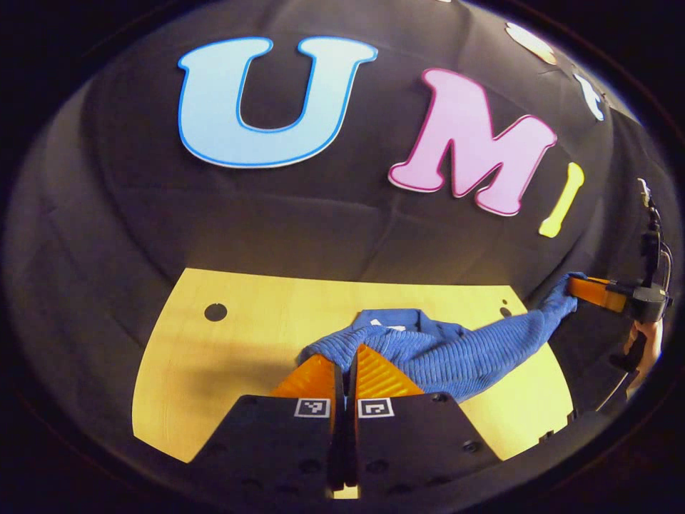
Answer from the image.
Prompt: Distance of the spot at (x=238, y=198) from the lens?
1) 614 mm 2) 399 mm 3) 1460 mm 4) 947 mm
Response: 2

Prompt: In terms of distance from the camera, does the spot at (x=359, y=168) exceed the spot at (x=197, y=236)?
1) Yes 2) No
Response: 2

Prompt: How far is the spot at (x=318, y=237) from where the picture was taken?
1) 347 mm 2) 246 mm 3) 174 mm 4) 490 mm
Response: 4

